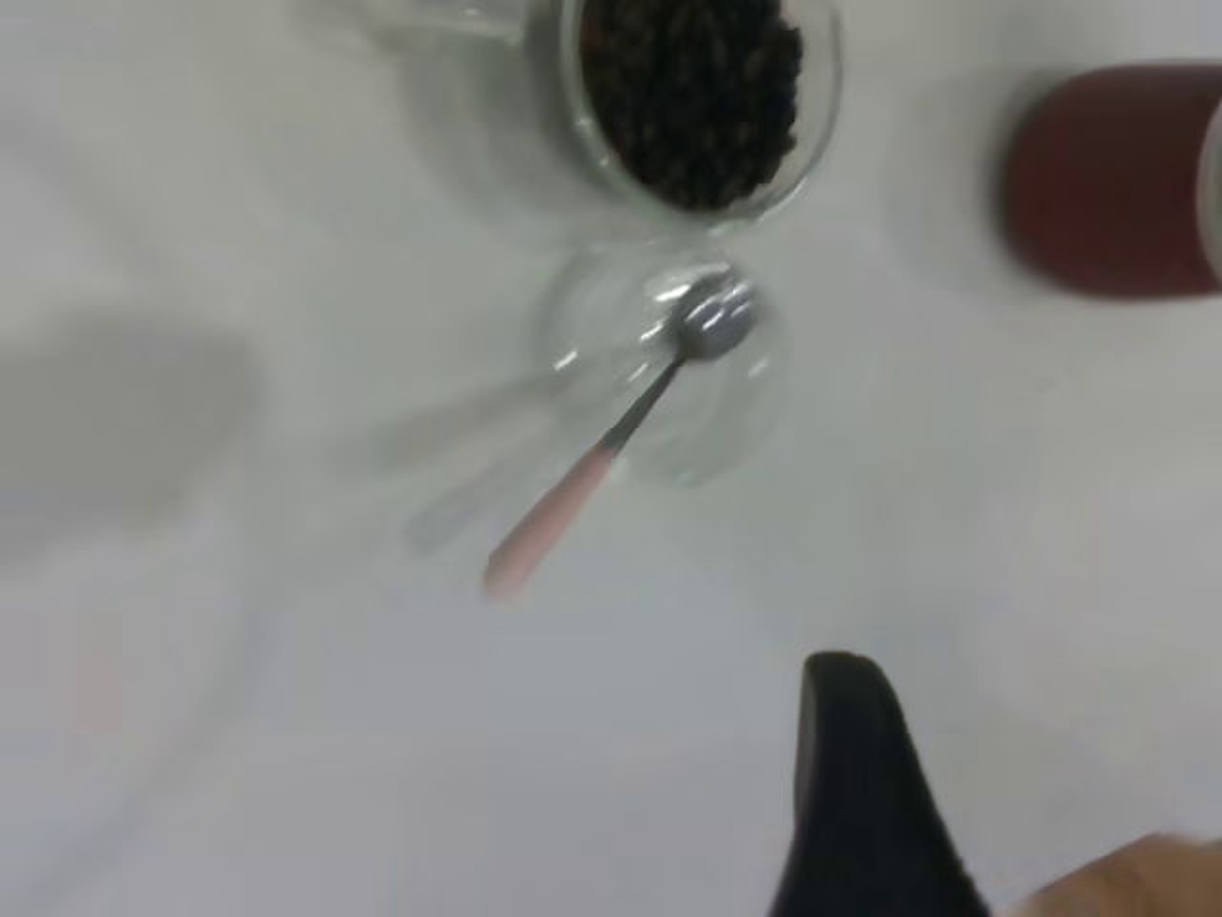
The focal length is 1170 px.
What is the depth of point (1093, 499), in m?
0.533
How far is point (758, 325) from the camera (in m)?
0.420
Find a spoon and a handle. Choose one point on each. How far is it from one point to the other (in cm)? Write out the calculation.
Spoon: pixel (711, 319), depth ≈ 40.7 cm
Handle: pixel (510, 564), depth ≈ 38.5 cm
Gap in the image plane ≈ 10.8 cm
Depth gap = 40.7 − 38.5 = 2.2 cm
Distance = √(gap in the image plane² + depth gap²) = √(10.8² + 2.2²) = 11.0 cm
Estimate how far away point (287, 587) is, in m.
0.347
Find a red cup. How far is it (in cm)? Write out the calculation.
Position in the image: (1114, 170)
Edges: (1112, 69), (1112, 297)
Size in the image = 297 − 69 = 228 px
Real size ≈ 8.2 cm
Depth = focal length × real size / size in the image = 1170 × 8.2 / 228 = 42.1 cm
